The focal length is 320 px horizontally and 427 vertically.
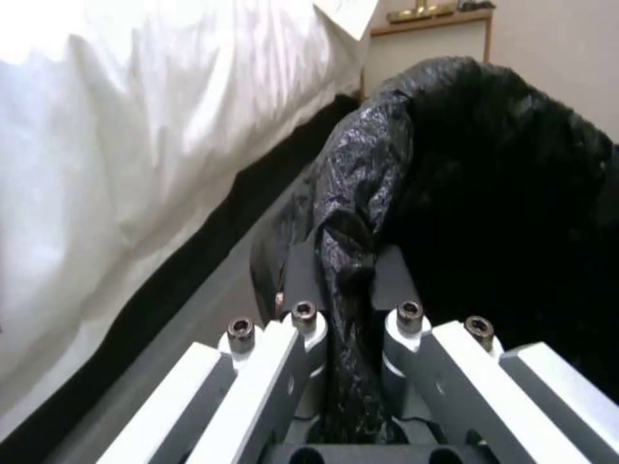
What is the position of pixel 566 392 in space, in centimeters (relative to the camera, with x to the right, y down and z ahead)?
(5.4, 2.5, 6.7)

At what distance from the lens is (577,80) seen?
3.685ft

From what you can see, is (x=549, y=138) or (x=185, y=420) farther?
(x=549, y=138)

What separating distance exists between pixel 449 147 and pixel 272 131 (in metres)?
0.482

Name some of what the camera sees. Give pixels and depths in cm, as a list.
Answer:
- liner (345,258): 10.5 cm

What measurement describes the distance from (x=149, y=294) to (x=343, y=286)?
38.9 centimetres

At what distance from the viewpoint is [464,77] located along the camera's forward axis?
5.54 inches

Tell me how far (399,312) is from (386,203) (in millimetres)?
35

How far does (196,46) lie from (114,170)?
7.26 inches

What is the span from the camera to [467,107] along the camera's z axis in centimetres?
14.7

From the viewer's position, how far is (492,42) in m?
1.182

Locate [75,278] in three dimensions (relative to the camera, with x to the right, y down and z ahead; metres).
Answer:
(-0.203, 0.027, 0.272)

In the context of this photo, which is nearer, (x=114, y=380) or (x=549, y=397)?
(x=549, y=397)

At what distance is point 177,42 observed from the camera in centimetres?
39.1

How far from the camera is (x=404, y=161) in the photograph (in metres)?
0.124

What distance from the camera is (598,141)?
17.5 centimetres

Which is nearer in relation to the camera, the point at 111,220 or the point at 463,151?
the point at 463,151

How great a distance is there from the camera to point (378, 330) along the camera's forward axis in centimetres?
10.0
